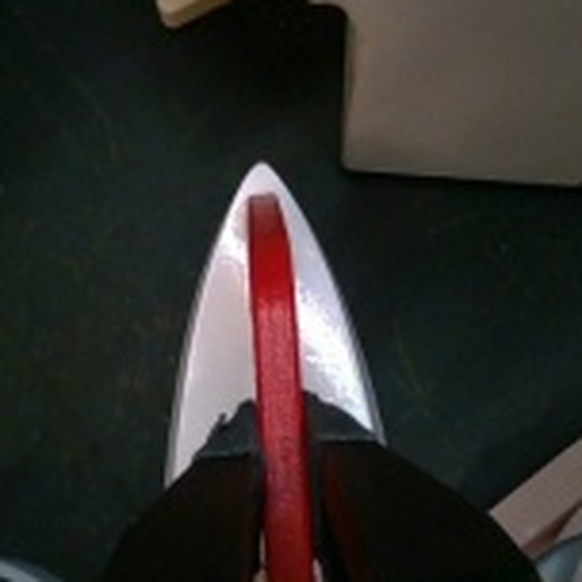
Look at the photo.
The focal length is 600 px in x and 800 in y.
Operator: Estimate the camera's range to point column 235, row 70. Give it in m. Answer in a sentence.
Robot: The photo places point column 235, row 70 at a depth of 0.258 metres.
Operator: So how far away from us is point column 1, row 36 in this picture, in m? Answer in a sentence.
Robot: Looking through the camera, point column 1, row 36 is about 0.261 metres away.
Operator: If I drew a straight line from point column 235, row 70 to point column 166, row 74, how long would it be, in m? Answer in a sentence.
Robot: Taking depth into account, point column 235, row 70 and point column 166, row 74 are 0.029 metres apart.
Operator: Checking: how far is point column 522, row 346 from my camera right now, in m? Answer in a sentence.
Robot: The range from the camera to point column 522, row 346 is 0.232 metres.
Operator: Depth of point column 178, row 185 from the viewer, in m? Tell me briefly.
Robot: The depth of point column 178, row 185 is 0.245 metres.
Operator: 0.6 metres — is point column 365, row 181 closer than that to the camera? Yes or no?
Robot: yes
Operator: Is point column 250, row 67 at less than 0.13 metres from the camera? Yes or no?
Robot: no
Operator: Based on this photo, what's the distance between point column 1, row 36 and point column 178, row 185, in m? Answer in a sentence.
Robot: Point column 1, row 36 and point column 178, row 185 sit about 0.097 metres from each other.
